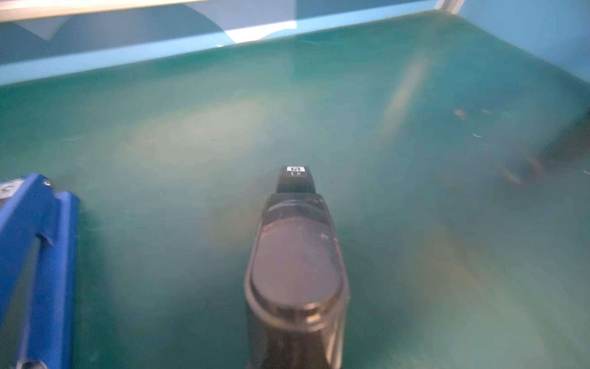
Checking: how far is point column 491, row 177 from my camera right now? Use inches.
approx. 9.1 in
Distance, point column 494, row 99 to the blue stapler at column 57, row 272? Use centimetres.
approx. 51.5 cm
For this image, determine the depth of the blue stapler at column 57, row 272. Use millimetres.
approx. 135 mm
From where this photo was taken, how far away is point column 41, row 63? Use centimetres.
approx. 25.5 cm
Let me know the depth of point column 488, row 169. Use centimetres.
approx. 23.6 cm
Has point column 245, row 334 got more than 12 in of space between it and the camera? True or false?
false
